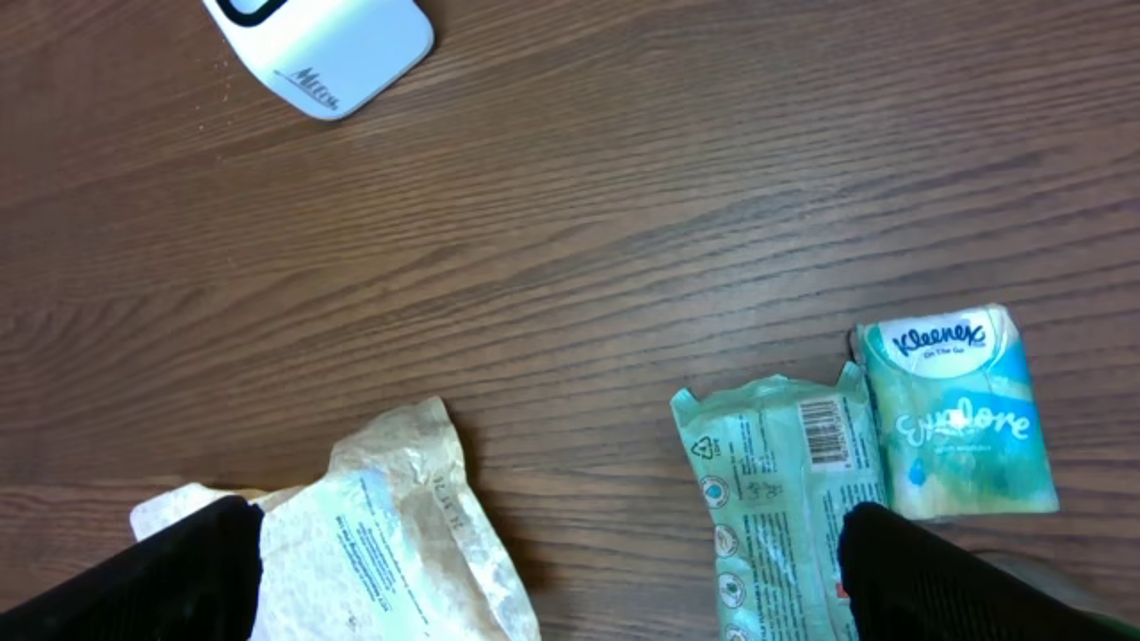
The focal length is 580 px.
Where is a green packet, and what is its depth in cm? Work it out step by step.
Position in the image: (777, 435)
Edge pixels: (714, 524), (884, 496)
Span in pixels = sqrt((884 - 714)^2 + (524 - 496)^2) = 172 px
Actual span: about 6.5 cm
Depth = focal length * actual span / span in pixels = 580 * 6.5 / 172 = 21.9 cm
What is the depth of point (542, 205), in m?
0.30
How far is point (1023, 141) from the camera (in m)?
0.23
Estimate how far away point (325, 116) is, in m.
0.33
